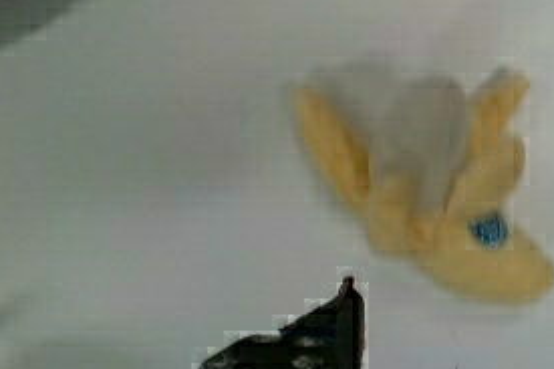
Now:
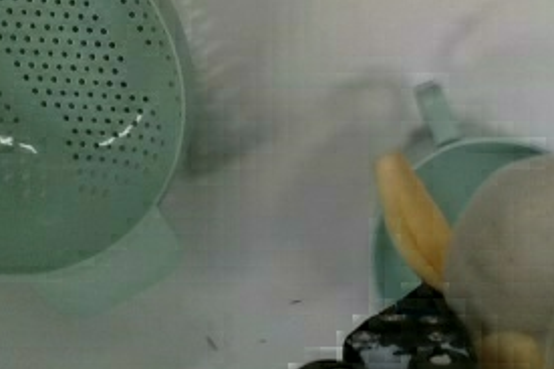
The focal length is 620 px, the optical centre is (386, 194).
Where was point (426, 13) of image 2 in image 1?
out of view
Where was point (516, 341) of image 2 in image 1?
out of view
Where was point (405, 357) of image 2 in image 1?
on the gripper
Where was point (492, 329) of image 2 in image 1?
moved
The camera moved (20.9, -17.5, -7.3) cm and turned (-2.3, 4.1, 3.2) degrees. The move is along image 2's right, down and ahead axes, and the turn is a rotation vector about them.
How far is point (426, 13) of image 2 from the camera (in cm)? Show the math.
Same point in image 1: out of view, so can't triangulate
Estimated depth: about 38.6 cm
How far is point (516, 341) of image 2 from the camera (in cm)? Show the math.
Same point in image 1: out of view, so can't triangulate
Estimated depth: about 13.6 cm
